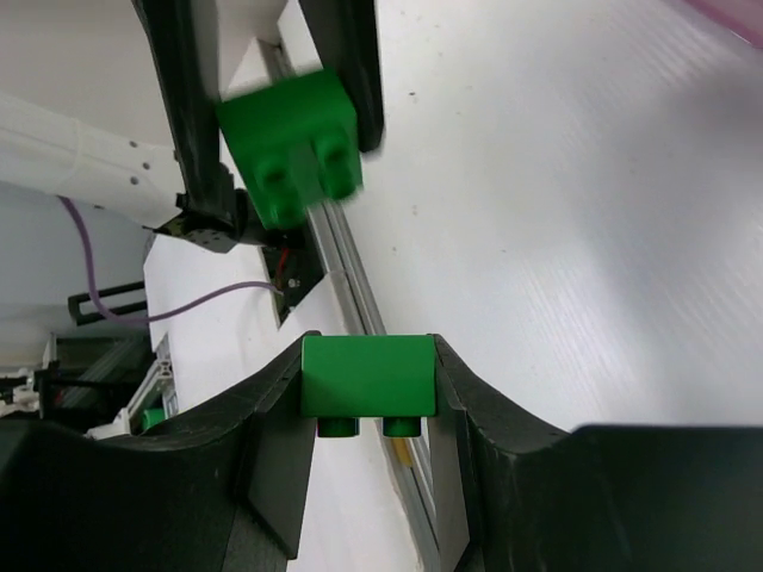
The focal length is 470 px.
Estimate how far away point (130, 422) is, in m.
0.945
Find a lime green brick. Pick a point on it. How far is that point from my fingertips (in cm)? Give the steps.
Where the fingertips would meet: at (373, 342), depth: about 14.9 cm
Lime green brick: at (355, 375), depth: about 10.8 cm
Ahead = object depth - fingertip depth = 10.8 - 14.9 = -4.1 cm
Right of the fingertips: about -0.3 cm
Down from the fingertips: about 0.2 cm
Distance = sqrt(ahead^2 + right^2 + down^2) = sqrt((-4.1)^2 + (-0.3)^2 + 0.2^2) = 4.1 cm
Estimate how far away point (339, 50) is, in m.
0.113
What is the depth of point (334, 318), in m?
0.476
